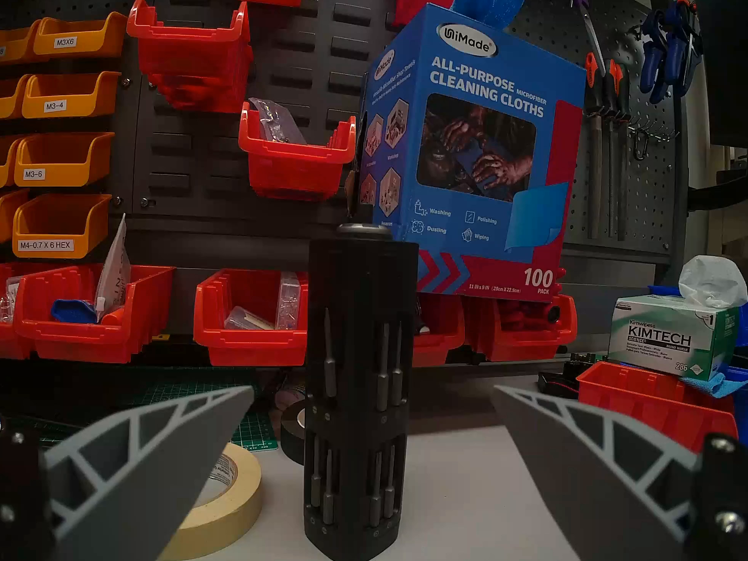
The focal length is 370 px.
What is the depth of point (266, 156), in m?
0.32
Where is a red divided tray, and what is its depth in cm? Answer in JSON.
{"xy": [656, 399], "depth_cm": 30.9}
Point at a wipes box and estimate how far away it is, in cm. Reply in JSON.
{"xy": [472, 112], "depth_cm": 29.8}
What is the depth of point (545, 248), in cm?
35.0
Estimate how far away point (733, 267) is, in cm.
35.4
